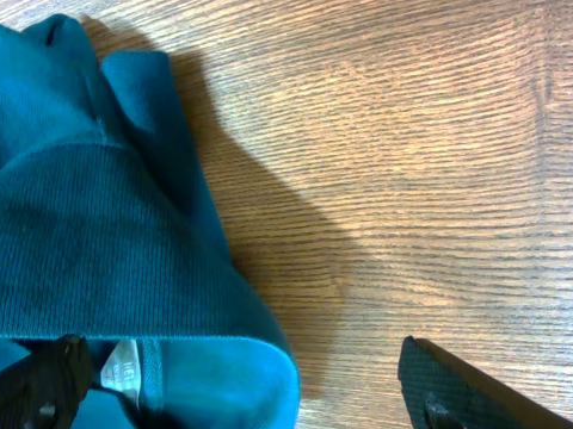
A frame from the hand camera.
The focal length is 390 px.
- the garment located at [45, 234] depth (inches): 5
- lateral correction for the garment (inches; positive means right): -3
